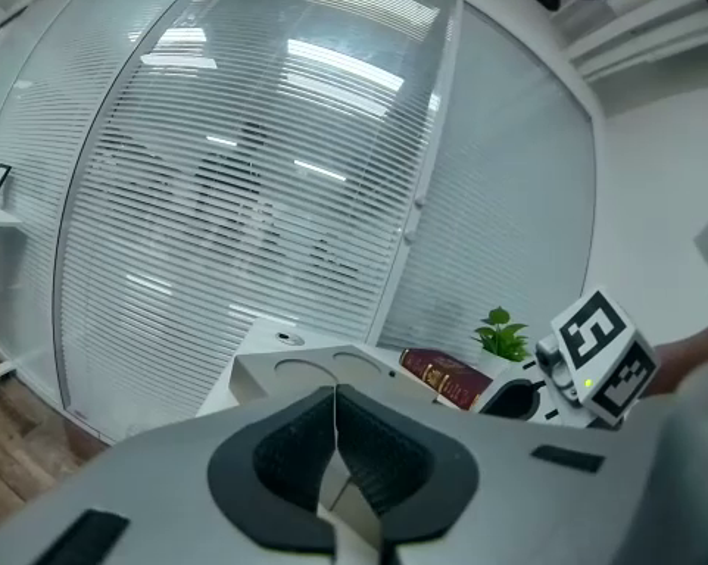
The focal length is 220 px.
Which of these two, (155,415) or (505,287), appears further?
(505,287)

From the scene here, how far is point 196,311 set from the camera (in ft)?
1.652

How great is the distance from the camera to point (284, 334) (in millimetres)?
490

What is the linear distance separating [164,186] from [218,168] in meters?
0.161

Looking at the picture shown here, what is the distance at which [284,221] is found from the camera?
1.769ft

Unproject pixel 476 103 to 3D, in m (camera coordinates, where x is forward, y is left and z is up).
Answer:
(0.644, -0.464, 0.661)

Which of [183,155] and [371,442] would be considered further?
[183,155]

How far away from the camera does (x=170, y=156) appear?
1.434 ft

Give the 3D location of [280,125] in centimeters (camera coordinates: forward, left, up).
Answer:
(50.4, 19.1, 42.3)

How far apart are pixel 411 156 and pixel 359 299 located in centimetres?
44.6

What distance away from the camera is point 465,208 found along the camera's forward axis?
669 mm

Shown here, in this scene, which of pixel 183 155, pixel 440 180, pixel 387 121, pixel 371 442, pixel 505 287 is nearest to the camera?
pixel 371 442

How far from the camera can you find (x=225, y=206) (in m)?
0.497

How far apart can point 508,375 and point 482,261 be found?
1.933 feet

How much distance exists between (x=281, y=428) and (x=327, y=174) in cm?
59.4

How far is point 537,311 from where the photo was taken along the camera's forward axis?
2.716 feet

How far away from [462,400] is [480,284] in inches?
18.10

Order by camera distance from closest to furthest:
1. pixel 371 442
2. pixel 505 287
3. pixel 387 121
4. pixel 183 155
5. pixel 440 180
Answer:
pixel 371 442 → pixel 183 155 → pixel 387 121 → pixel 440 180 → pixel 505 287

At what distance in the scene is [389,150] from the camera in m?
0.583

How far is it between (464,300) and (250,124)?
833 millimetres

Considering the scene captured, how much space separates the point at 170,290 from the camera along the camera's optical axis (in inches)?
18.88

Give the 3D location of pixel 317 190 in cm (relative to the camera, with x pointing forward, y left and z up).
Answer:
(55.0, 9.4, 24.2)

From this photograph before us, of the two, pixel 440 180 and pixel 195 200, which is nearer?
pixel 195 200
